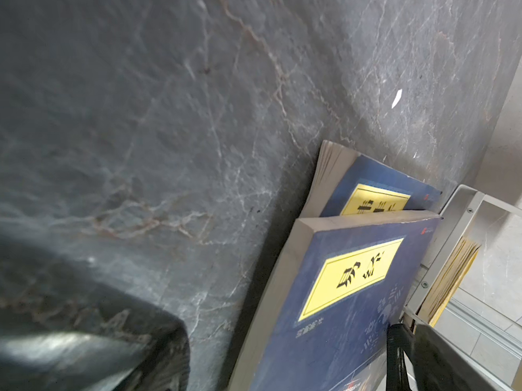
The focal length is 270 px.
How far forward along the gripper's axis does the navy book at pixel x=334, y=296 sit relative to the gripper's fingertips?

3.3 cm.

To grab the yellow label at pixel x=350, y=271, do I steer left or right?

Right.

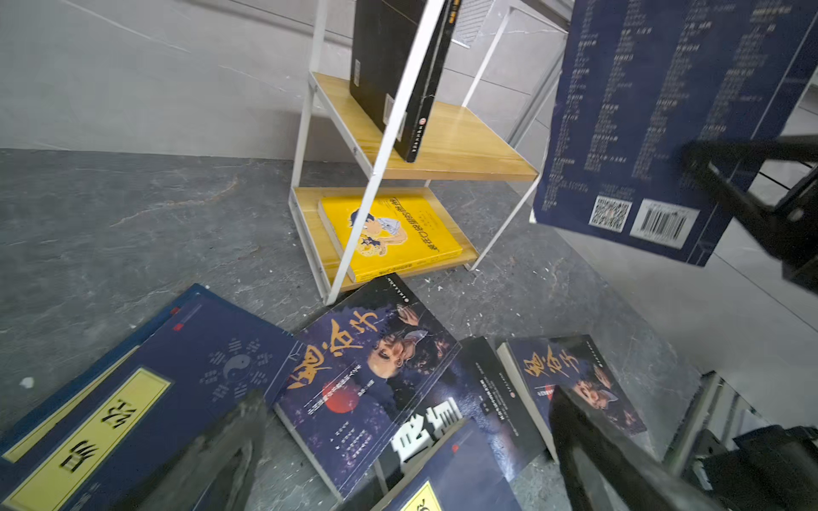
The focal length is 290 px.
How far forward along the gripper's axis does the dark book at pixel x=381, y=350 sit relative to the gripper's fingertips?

19.1 cm.

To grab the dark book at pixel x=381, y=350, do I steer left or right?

Left.

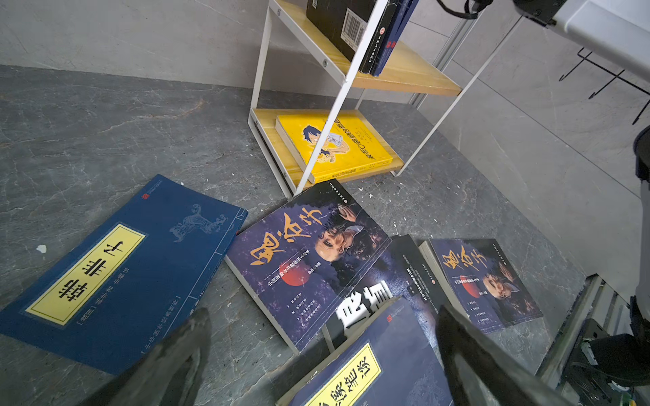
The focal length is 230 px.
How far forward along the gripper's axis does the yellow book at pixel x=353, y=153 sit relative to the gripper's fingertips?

36.9 cm.

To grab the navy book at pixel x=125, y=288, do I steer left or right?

Left.

